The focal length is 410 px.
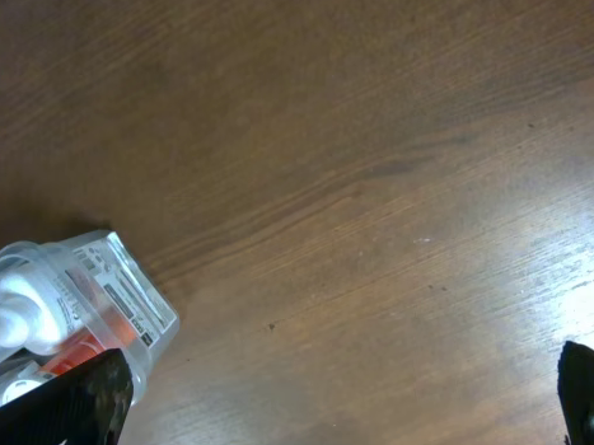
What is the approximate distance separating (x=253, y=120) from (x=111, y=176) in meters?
0.132

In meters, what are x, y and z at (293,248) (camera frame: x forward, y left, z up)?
(0.352, 0.002, -0.022)

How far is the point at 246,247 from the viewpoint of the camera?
1.172 ft

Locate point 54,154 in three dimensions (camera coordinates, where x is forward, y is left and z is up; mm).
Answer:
(362, 204, 58)

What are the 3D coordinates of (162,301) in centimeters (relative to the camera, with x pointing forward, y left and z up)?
(37.5, 11.8, -7.0)

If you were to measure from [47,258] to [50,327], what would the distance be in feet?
0.144

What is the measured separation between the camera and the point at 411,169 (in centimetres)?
32.4

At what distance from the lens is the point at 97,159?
35.8 cm

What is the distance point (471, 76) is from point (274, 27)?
6.10 inches

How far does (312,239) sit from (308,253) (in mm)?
13

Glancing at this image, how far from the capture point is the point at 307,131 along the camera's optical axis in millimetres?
329

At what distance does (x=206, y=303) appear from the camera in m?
0.374

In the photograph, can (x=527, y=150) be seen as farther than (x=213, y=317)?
No

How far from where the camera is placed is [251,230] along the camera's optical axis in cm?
35.3

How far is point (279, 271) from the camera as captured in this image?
0.358 meters

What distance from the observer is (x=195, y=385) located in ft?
1.296

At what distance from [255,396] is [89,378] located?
33.7 centimetres

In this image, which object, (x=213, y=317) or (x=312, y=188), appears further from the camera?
(x=213, y=317)

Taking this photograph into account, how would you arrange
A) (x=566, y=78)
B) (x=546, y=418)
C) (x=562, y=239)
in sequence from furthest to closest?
(x=546, y=418) > (x=562, y=239) > (x=566, y=78)

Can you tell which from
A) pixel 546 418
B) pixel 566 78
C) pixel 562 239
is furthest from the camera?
pixel 546 418

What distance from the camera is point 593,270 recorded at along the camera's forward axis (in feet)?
1.055

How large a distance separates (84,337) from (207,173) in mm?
150
